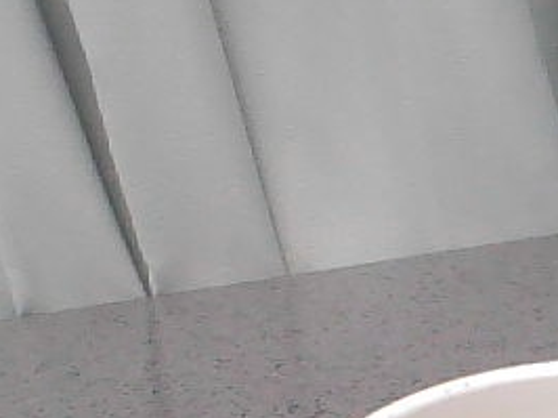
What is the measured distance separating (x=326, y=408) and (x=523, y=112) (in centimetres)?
26.1

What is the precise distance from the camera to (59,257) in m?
0.66

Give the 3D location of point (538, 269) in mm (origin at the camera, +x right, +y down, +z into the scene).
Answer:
(142, 33, 556)

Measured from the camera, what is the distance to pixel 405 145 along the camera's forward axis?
0.63 metres

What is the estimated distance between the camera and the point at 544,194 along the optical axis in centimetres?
62.1

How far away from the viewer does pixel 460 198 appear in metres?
0.63

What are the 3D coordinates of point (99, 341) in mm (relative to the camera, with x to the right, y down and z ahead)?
(-101, 75, 584)

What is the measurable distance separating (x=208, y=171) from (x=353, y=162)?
89 millimetres

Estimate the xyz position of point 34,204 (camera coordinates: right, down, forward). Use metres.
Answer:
(-0.150, -0.002, 0.647)

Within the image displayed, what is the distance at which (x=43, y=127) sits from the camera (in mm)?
632

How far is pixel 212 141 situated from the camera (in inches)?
24.58

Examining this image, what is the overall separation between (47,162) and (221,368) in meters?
0.20

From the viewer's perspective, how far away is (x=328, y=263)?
0.65 meters

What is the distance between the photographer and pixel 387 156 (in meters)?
0.63

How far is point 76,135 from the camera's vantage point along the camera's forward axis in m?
0.64

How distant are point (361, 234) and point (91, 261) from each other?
6.76 inches

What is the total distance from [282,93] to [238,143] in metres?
0.04

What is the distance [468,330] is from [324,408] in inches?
3.79
